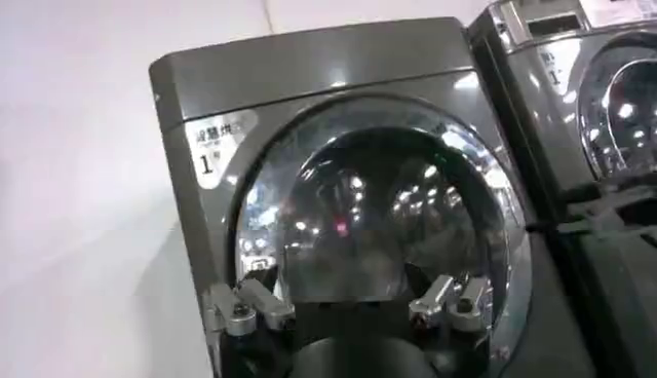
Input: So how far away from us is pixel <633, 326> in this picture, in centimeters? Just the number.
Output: 68.5
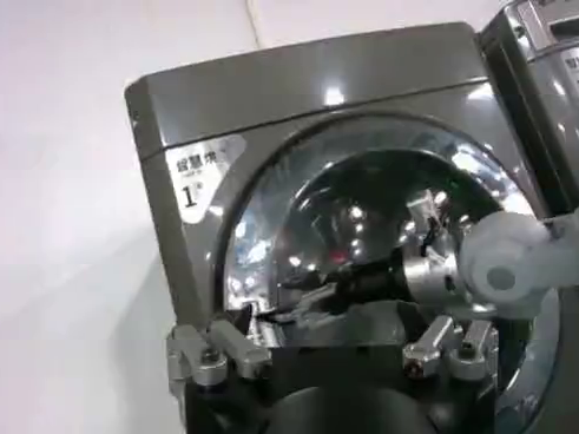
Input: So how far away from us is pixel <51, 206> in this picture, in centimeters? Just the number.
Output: 125.3
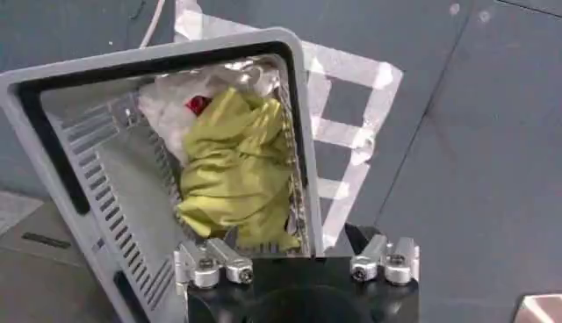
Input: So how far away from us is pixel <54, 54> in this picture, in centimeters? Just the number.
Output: 43.6
